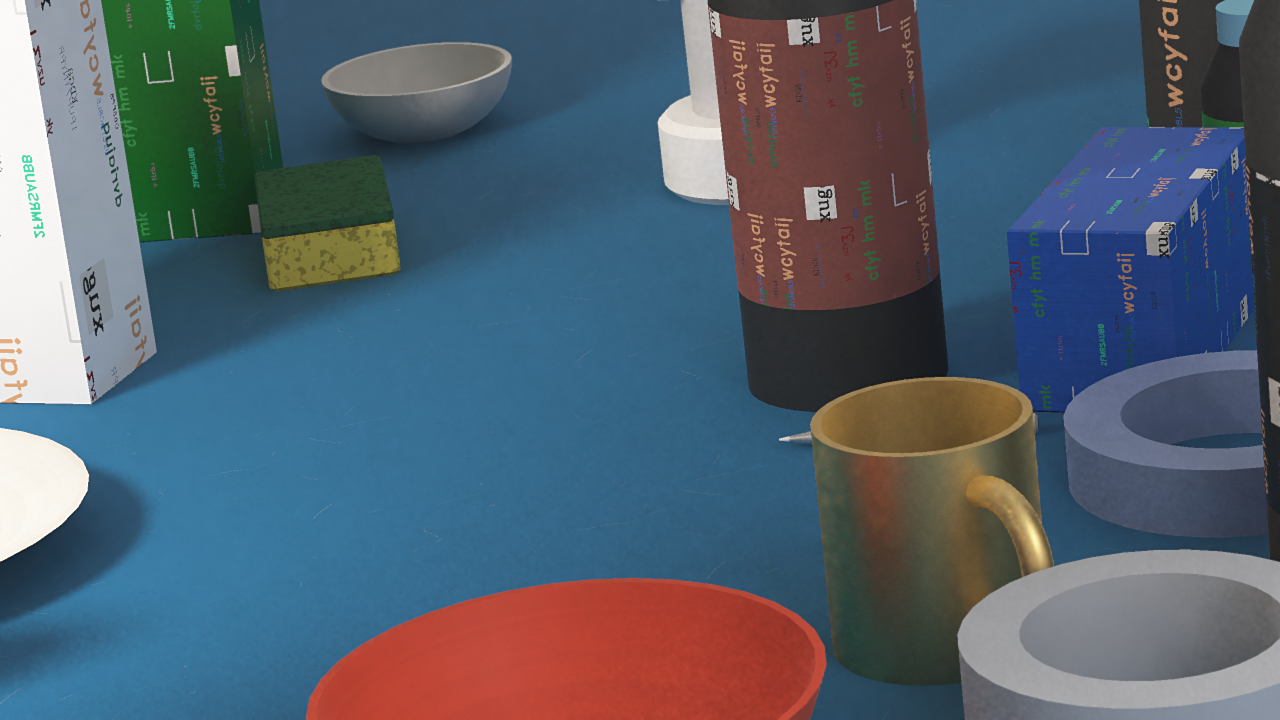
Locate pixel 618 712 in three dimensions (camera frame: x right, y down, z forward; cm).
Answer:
(-0.7, 10.7, 119.3)

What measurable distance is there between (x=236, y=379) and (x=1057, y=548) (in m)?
0.40

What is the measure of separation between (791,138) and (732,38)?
42mm

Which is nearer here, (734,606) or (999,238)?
(734,606)

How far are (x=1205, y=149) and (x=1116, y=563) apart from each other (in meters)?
0.34

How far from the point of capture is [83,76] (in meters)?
1.55

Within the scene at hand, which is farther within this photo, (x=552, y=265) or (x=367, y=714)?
(x=552, y=265)

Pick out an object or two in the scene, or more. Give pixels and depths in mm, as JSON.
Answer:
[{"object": "mug", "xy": [922, 518], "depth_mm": 1201}, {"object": "box", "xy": [1131, 258], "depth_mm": 1400}]

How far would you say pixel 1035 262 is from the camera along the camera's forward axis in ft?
4.64

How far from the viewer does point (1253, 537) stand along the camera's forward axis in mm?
1303

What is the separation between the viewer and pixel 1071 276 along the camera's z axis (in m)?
1.41

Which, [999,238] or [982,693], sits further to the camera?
[999,238]

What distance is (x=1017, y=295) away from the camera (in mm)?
1421

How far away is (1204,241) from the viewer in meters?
1.44

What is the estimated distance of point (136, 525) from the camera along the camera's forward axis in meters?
1.43

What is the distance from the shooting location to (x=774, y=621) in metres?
1.17

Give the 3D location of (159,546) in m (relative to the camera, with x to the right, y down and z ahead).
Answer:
(-0.171, 0.066, 1.404)

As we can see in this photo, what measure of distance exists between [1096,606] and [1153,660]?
2.6cm
